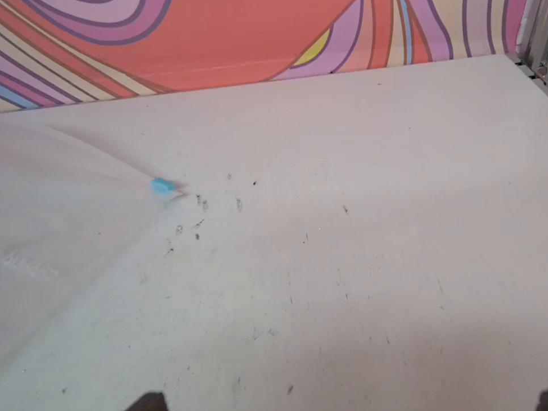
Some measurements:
<question>How far is the surface at (480, 23) from me, looking through this camera?
(A) 1.611 meters
(B) 0.997 meters
(C) 0.382 meters
(D) 0.617 meters</question>
<answer>(C) 0.382 meters</answer>
<question>Depth estimate for the surface at (396, 267), please.
(A) 0.354 meters
(B) 0.214 meters</question>
<answer>(B) 0.214 meters</answer>
<question>Quick one: how much further out is the surface at (60, 66) than the surface at (107, 268)?
(A) 0.173 meters
(B) 0.057 meters
(C) 0.082 meters
(D) 0.119 meters</question>
<answer>(A) 0.173 meters</answer>
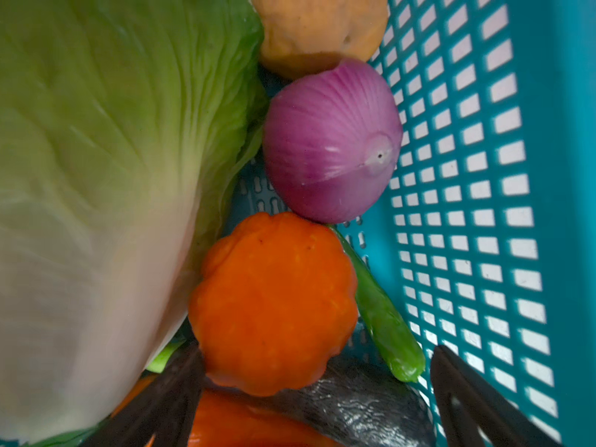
<question>How far is the surface at (305, 399) from me, looking through this camera?
(A) 0.063 meters
(B) 0.134 meters</question>
<answer>(B) 0.134 meters</answer>
<question>Depth estimate for the surface at (272, 375), please.
(A) 0.098 meters
(B) 0.171 meters
(C) 0.298 meters</question>
<answer>(A) 0.098 meters</answer>
<question>Quick one: how much further out is the surface at (175, 311) than the surface at (558, 33)?
(A) 0.019 meters
(B) 0.045 meters
(C) 0.012 meters
(D) 0.029 meters</question>
<answer>(B) 0.045 meters</answer>
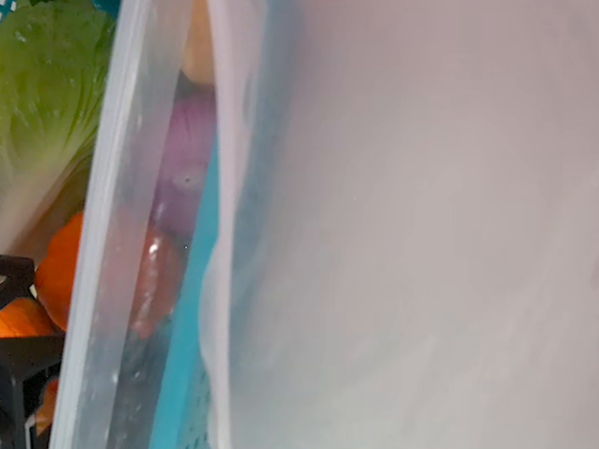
<question>How far is the surface at (24, 102) from me, looking through this camera?
(A) 0.151 meters
(B) 0.299 meters</question>
<answer>(B) 0.299 meters</answer>
<question>Depth estimate for the surface at (19, 91), please.
(A) 0.297 meters
(B) 0.492 meters
(C) 0.813 meters</question>
<answer>(A) 0.297 meters</answer>
<question>Quick one: how much further out is the surface at (33, 74) than the surface at (18, 358)?
(A) 0.106 meters
(B) 0.203 meters
(C) 0.390 meters
(D) 0.749 meters</question>
<answer>(A) 0.106 meters</answer>
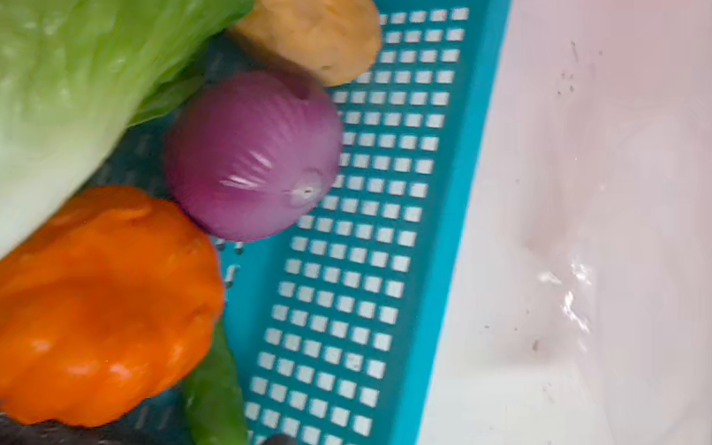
<question>How far is the surface at (442, 357) from me, looking through this camera?
(A) 0.805 meters
(B) 0.407 meters</question>
<answer>(B) 0.407 meters</answer>
<question>Depth estimate for the surface at (534, 395), please.
(A) 0.237 meters
(B) 0.457 meters</question>
<answer>(B) 0.457 meters</answer>
<question>Quick one: how much further out is the surface at (518, 333) than the surface at (362, 103)?
(A) 0.202 meters
(B) 0.123 meters</question>
<answer>(B) 0.123 meters</answer>
